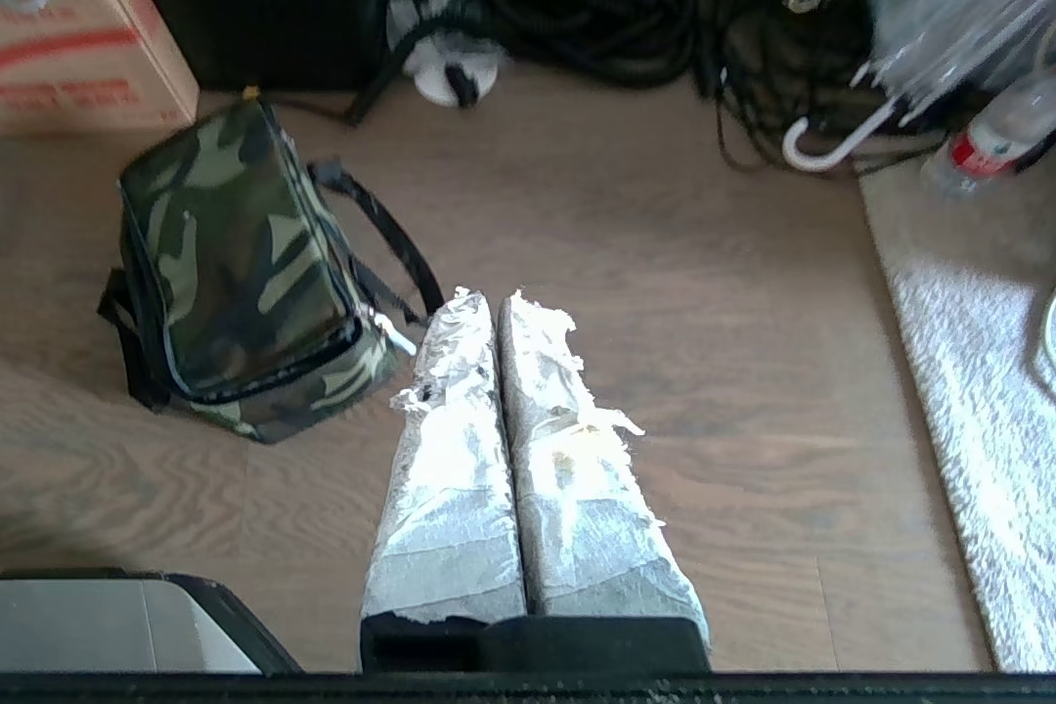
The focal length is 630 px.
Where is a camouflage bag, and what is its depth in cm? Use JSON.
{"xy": [242, 299], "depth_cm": 60.9}
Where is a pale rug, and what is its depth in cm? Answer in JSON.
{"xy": [968, 252], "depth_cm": 74.5}
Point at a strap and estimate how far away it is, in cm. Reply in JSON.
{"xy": [429, 286], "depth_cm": 77.8}
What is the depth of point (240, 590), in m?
0.678
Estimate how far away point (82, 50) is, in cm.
75.9
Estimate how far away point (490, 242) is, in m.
0.799
